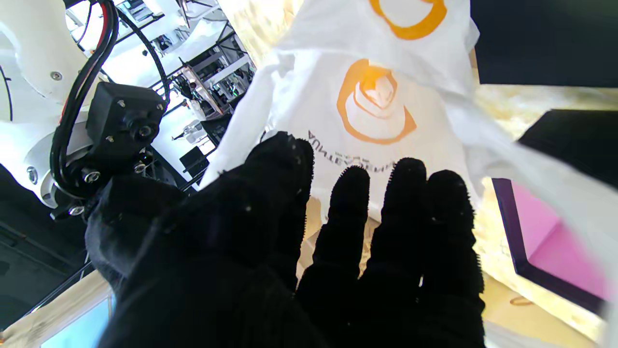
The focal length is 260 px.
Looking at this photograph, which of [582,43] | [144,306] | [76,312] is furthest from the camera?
[76,312]

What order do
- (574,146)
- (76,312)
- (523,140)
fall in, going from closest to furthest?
(574,146)
(523,140)
(76,312)

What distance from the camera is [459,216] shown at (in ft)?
0.35

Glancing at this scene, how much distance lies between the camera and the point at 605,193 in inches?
5.29

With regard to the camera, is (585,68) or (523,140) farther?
(523,140)

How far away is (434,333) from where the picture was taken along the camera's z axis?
8.7 cm

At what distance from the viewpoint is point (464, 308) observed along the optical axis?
0.10 m

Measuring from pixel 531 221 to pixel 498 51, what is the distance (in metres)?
0.15

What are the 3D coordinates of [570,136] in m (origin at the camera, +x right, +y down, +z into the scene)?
(0.173, -0.028, 0.170)

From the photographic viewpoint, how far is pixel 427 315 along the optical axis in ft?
0.31

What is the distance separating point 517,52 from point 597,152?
3.03 inches

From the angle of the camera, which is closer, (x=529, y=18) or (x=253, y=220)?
(x=253, y=220)

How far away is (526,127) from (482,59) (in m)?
0.08

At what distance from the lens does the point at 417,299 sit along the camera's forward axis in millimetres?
103

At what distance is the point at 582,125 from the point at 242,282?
0.773 feet

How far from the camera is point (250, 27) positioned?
0.60m

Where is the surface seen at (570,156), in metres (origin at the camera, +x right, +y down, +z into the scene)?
(0.160, -0.013, 0.157)

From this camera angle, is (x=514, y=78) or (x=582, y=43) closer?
(x=582, y=43)

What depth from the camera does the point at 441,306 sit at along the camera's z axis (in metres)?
0.10

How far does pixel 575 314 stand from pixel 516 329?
93mm

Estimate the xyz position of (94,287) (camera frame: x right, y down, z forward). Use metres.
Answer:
(-0.727, 0.375, 0.896)

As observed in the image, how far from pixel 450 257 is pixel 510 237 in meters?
0.16

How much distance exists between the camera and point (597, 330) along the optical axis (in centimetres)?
30.6
